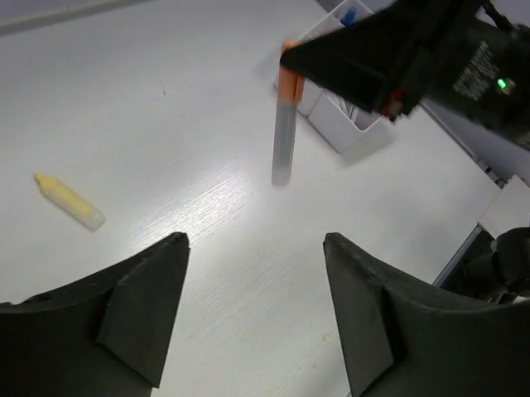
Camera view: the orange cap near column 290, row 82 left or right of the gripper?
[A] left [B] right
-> B
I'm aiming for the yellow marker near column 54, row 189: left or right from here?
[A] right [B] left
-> B
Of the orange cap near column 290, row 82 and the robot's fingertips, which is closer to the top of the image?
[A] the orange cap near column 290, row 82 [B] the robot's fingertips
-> A
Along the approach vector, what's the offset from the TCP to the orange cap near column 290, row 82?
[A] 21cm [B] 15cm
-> B
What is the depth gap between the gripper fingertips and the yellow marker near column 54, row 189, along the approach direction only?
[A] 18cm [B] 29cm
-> A
